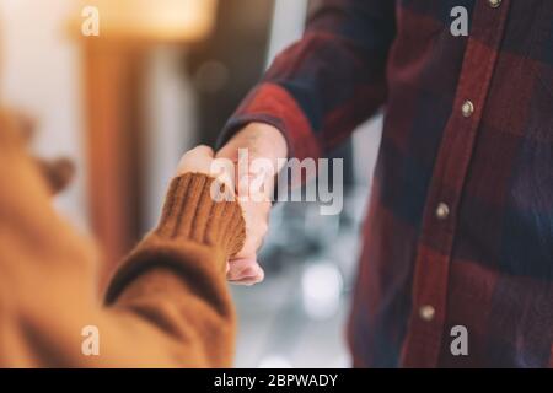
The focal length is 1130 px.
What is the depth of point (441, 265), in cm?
134.3
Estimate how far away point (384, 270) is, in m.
1.48
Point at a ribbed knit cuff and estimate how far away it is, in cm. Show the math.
Location: (200, 215)
Edges: (167, 194), (243, 241)
Span in the image = √((243 − 167)² + (241 − 194)²) = 89 px
Real span ≈ 8.4 cm
Distance = focal length × real span / span in the image = 1130 × 8.4 / 89 = 106.7 cm
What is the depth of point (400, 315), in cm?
145.7
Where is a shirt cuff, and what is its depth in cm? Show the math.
Location: (277, 117)
Edges: (241, 105), (320, 145)
Span in the image = √((320 − 241)² + (145 − 105)²) = 89 px
Real span ≈ 10.1 cm
Distance = focal length × real span / span in the image = 1130 × 10.1 / 89 = 128.2 cm
